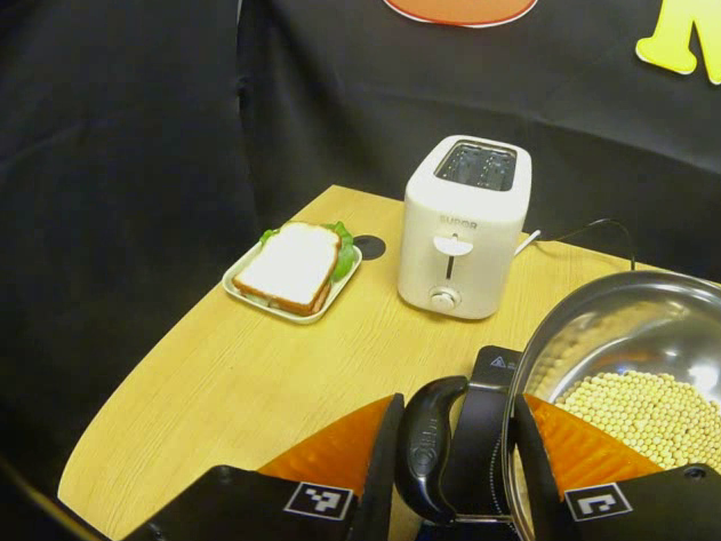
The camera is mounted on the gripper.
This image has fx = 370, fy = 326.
Which one is farther, camera-wise: the pot at [690, 375] or the toaster at [464, 227]?
The toaster
Where along the depth axis is pixel [346, 105], counting from the camera in inches?
23.3 in
Checking: how far is the sandwich plate at [296, 272] from my camera right now in inches?
15.9 in
Distance of pixel [213, 356] from the lens in inches?
14.2 in
closer to camera: pixel [408, 23] or pixel [355, 162]?
Pixel [408, 23]
Tell me the distance from the viewpoint to pixel [326, 187]. (Unit: inches)
28.3 in
In terms of distance from the camera, does pixel [459, 328] exceed pixel [657, 285]? Answer yes or no.
Yes
